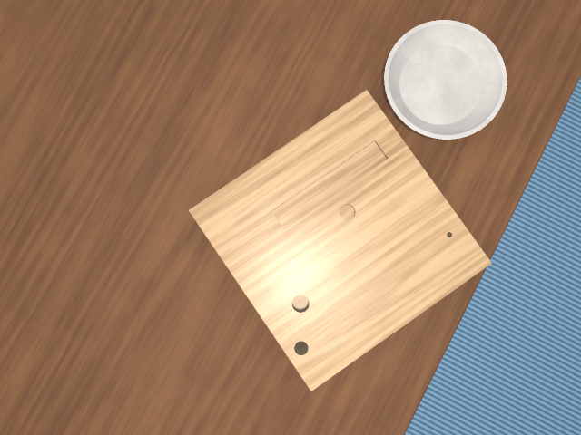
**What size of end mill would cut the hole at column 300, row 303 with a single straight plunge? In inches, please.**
~0.6 in

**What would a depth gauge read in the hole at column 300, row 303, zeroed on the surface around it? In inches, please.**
~0.7 in

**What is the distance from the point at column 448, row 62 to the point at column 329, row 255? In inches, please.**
~10.1 in

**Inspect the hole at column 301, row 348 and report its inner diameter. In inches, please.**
~0.5 in

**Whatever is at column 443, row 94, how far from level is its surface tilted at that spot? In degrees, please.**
~0 deg

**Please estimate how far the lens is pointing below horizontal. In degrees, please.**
~86 deg

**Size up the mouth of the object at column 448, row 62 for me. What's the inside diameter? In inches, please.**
~4.8 in

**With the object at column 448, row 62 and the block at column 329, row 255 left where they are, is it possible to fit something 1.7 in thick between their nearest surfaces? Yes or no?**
No

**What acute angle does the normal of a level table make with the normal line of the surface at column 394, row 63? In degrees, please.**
~43 deg

